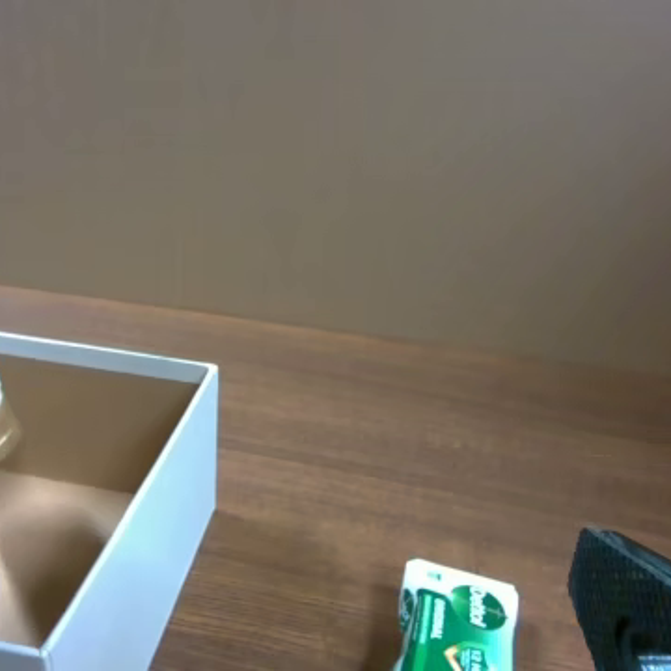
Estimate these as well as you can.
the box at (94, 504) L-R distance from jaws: 127 mm left
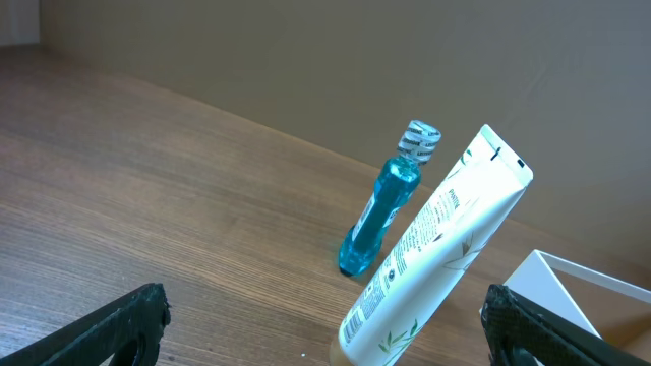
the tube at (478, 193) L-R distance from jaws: 82 mm right
